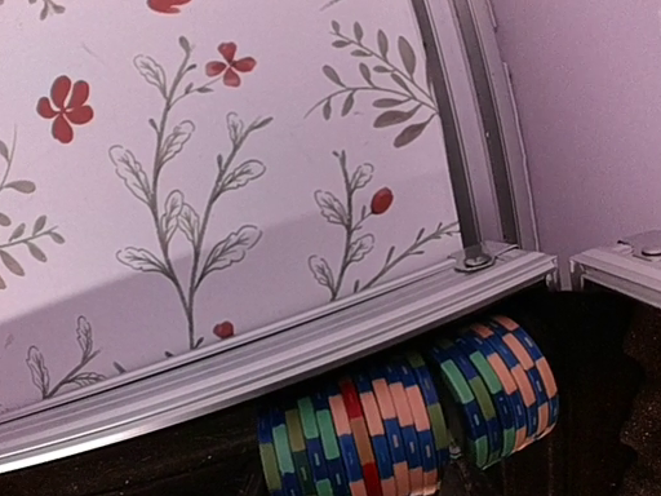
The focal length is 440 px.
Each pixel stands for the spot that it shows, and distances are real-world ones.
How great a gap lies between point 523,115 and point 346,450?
164 millimetres

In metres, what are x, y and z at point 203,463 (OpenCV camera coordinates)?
(-0.038, 0.063, 0.116)

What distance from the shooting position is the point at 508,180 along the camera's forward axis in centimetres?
18.8

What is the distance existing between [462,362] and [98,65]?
11.8cm

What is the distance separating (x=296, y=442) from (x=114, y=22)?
0.369ft

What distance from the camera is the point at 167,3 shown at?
10.0cm

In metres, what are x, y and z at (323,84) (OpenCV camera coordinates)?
(-0.002, -0.044, 0.113)

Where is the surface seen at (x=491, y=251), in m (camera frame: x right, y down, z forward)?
(0.046, 0.001, 0.119)

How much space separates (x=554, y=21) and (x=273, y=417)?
0.168 meters

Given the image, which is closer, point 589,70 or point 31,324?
point 31,324

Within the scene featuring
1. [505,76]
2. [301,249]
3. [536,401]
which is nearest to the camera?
[536,401]

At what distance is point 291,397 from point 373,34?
98mm

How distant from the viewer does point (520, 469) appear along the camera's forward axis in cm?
11.8

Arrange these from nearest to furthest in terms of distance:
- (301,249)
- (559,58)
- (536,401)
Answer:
(536,401)
(301,249)
(559,58)

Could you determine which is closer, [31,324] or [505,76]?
[31,324]

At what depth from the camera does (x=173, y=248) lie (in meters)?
0.110

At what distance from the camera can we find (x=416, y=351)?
0.329 feet

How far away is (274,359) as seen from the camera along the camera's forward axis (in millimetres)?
95

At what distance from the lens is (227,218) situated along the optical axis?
11.3 cm

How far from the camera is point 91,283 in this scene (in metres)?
0.106

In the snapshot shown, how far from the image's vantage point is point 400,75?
11.8cm

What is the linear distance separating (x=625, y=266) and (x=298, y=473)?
0.085m

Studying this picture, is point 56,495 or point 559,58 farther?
point 559,58
